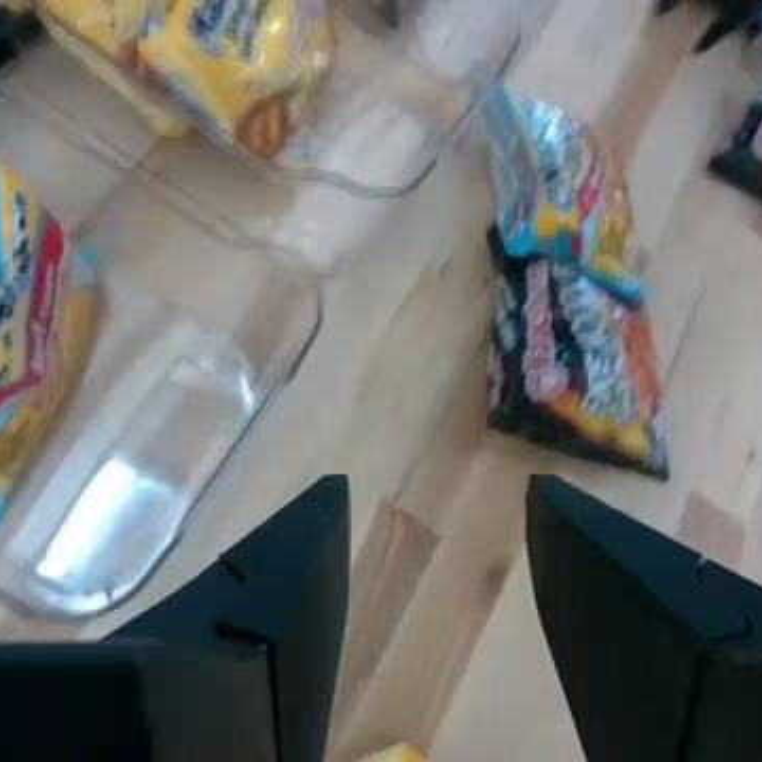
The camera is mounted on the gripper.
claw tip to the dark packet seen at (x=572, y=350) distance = 30 cm.
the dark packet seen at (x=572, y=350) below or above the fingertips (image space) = Above.
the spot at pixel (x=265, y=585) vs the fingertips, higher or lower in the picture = Lower.
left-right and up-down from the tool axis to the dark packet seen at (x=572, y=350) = Right: 10 cm; down: 6 cm.
